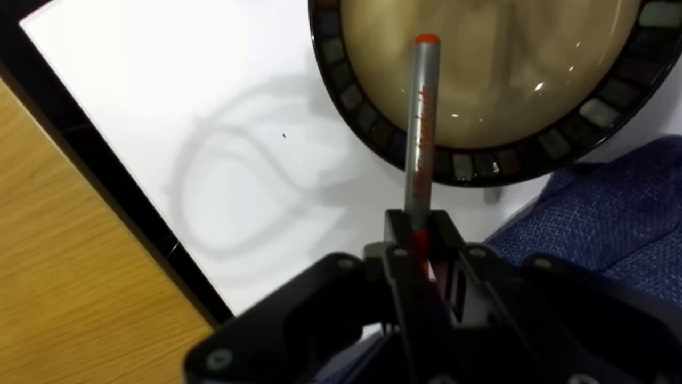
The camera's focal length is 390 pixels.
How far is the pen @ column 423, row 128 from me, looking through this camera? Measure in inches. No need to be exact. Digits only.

6

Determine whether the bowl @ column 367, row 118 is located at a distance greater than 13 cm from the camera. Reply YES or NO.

YES.

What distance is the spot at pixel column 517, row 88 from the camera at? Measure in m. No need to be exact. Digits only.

0.27

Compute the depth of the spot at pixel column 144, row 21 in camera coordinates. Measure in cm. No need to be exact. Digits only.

26

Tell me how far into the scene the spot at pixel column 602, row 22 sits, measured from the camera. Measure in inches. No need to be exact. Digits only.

10

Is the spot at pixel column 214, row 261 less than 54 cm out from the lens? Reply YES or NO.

YES.

